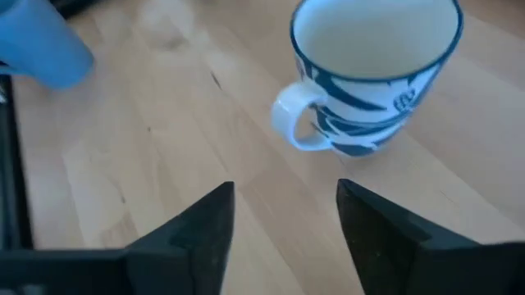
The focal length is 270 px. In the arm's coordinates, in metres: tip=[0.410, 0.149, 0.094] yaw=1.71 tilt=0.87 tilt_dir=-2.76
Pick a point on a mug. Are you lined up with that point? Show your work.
Mug: at (44, 52)
Going straight down, the gripper lands at: (315, 235)
Gap right in the image: about -0.276 m
Gap up in the image: about 0.197 m
Image right, in the arm's axes = (cos(yaw), sin(yaw)) = (cos(1.71), sin(1.71)) = (-0.139, 0.990)
Image up, in the arm's axes = (-sin(yaw), cos(yaw)) = (-0.990, -0.139)
Move = gap right * image right + gap up * image up = -0.276 * (-0.139, 0.990) + 0.197 * (-0.990, -0.139) = (-0.157, -0.301) m
Goal = tip + move = (0.410, 0.149) + (-0.157, -0.301) = (0.253, -0.152) m
Distance to move = sqrt((-0.157)^2 + (-0.301)^2) = 0.339 m
Lined up (within 0.02 m)? 0.339 >= 0.02, so no
